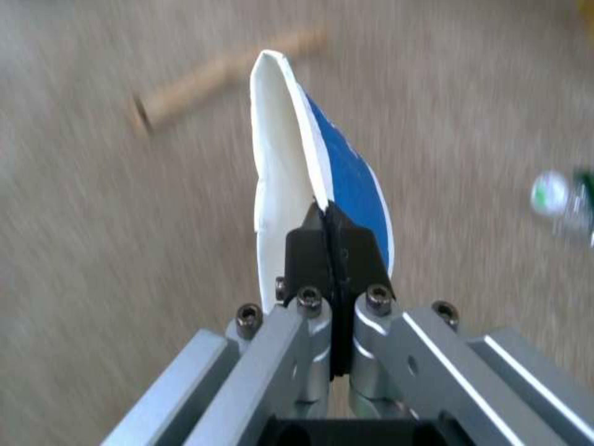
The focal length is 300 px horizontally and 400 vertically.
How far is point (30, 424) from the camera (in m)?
0.208
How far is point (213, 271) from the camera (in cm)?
26.9
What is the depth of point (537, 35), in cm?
51.2
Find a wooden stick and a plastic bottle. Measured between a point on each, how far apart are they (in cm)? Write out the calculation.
Wooden stick: at (153, 109), depth ≈ 30.8 cm
Plastic bottle: at (557, 200), depth ≈ 33.2 cm
Gap across the image ≈ 44.7 cm
Depth gap = 33.2 - 30.8 = 2.4 cm
Distance = sqrt(gap across the image^2 + depth gap^2) = sqrt(44.7^2 + 2.4^2) = 44.8 cm
